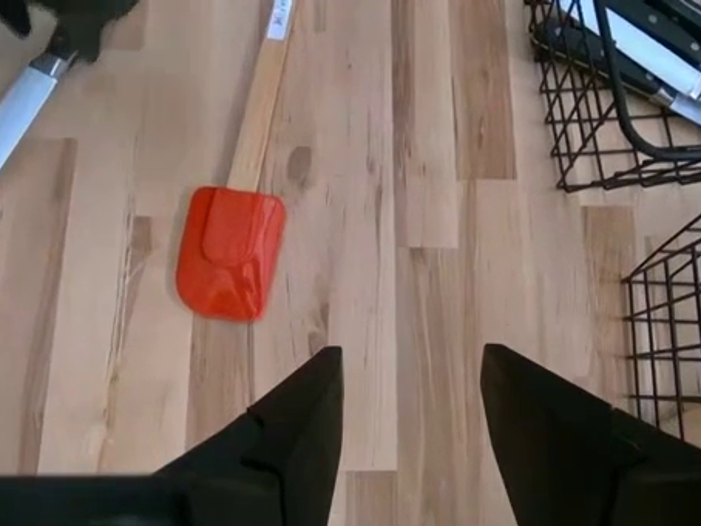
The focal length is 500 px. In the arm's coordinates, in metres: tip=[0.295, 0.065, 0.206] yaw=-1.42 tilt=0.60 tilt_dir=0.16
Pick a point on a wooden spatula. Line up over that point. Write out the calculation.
Wooden spatula: at (233, 225)
Going straight down, the gripper lands at: (391, 389)
Offset right in the image ≈ -0.103 m
Offset up in the image ≈ 0.103 m
Image right, in the arm's axes = (cos(yaw), sin(yaw)) = (cos(-1.42), sin(-1.42)) = (0.150, -0.989)
Image up, in the arm's axes = (-sin(yaw), cos(yaw)) = (0.989, 0.150)
Move = offset right × image right + offset up × image up = -0.103 × (0.150, -0.989) + 0.103 × (0.989, 0.150) = (0.086, 0.117) m
Goal = tip + move = (0.295, 0.065) + (0.086, 0.117) = (0.381, 0.182) m
Length of the move = √(0.086² + 0.117²) = 0.145 m
Lined up before the move (within 0.02 m)? 0.145 ≥ 0.02, so no
